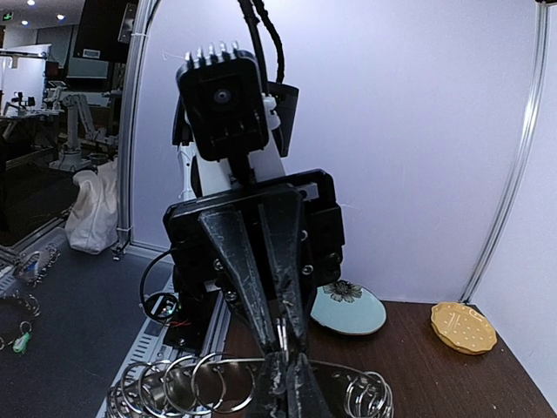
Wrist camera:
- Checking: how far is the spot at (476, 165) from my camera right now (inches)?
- About 26.0 in
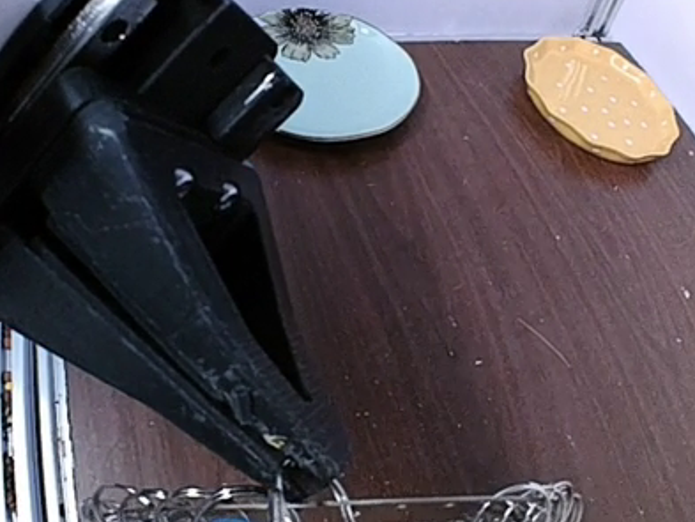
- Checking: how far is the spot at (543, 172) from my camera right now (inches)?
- About 21.8 in
